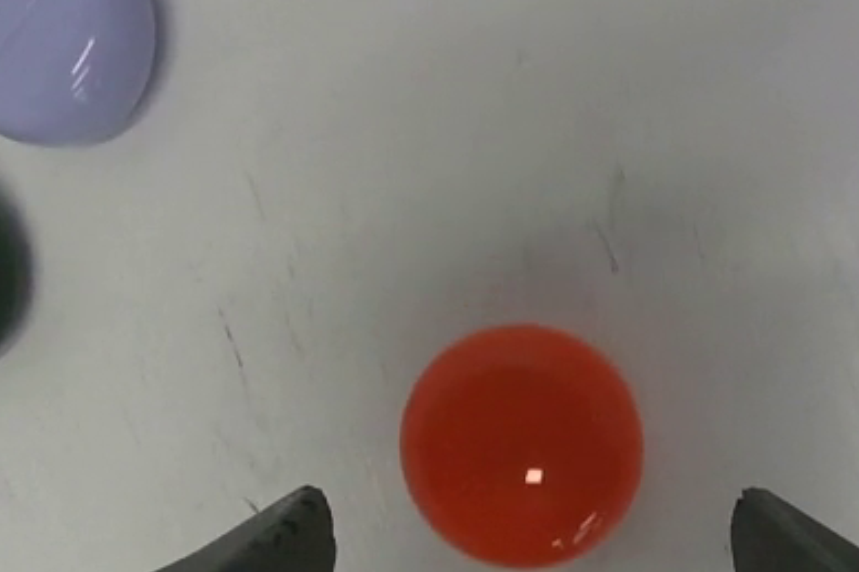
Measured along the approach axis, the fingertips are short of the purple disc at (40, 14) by 3 inches.
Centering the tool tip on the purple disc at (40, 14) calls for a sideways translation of 4 inches left.
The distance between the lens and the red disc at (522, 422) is 6 inches.
